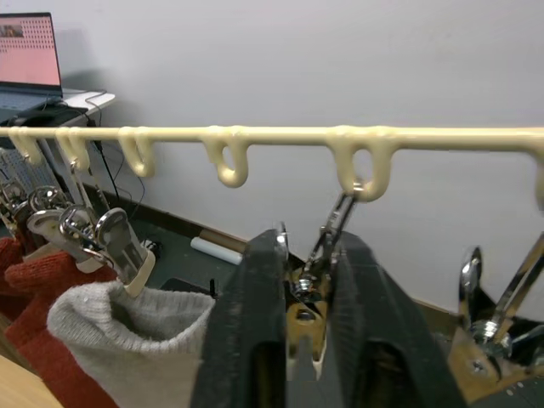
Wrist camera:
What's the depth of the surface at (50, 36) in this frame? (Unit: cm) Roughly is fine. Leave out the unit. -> 95
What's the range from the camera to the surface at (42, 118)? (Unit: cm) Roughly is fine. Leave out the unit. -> 89
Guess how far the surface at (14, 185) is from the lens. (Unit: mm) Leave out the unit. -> 138
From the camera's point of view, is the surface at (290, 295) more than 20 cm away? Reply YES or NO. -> NO
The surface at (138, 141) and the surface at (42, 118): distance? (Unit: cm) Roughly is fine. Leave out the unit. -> 99
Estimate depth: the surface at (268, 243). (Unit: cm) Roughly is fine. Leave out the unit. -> 8
